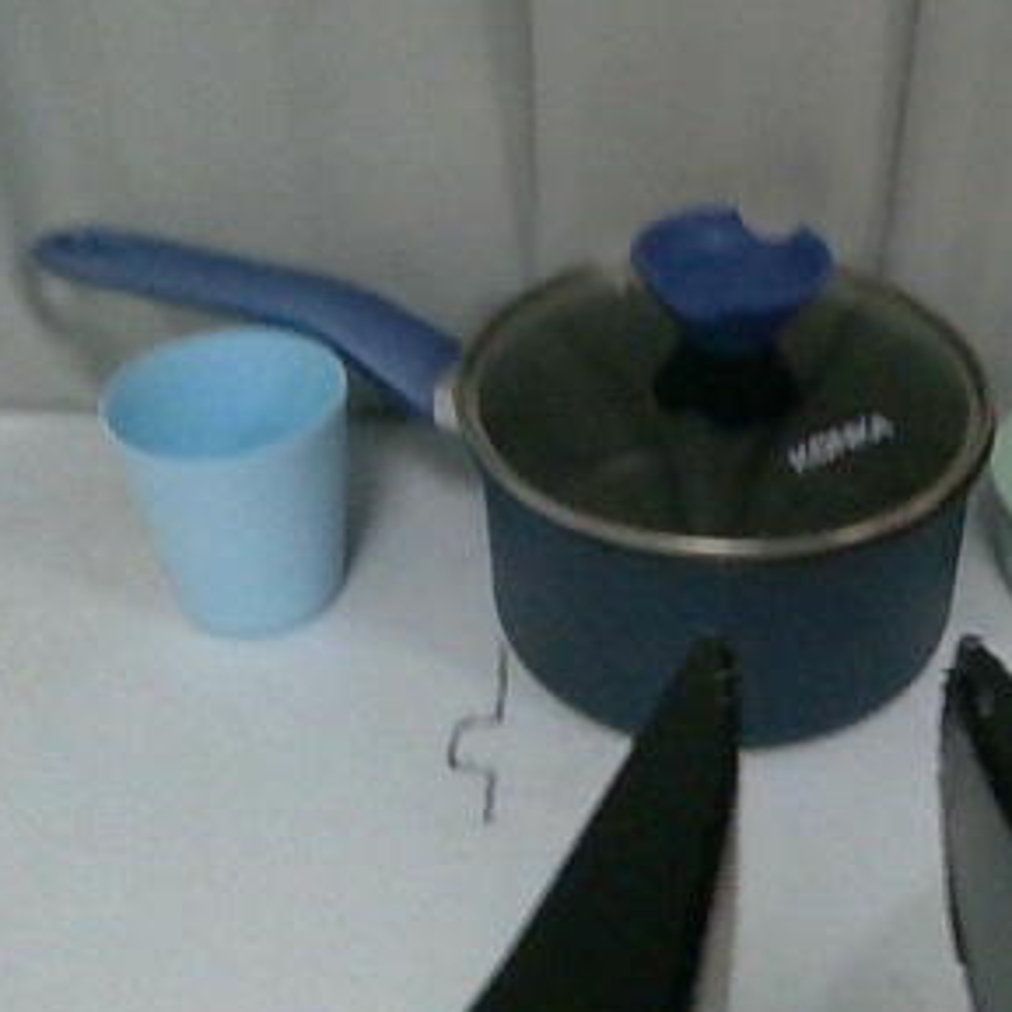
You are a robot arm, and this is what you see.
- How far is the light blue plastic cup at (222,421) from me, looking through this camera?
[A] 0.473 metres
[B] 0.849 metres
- A
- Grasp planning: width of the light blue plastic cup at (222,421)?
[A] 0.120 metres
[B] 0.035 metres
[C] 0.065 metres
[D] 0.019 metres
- C
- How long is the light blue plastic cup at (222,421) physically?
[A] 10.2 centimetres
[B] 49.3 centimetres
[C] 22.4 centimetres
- A
